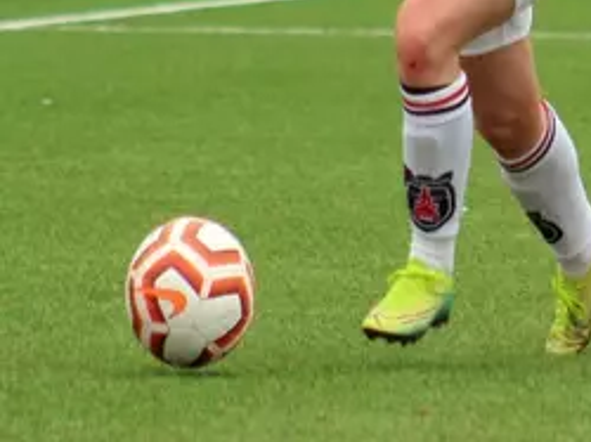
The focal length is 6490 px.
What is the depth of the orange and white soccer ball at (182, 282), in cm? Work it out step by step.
Opposite edges: (190, 215), (190, 369)
Actual span: about 31.7 cm
Span in pixels = 369 - 215 = 154 px
Distance from the camera = focal length * actual span / span in pixels = 6490 * 31.7 / 154 = 1335.9 cm
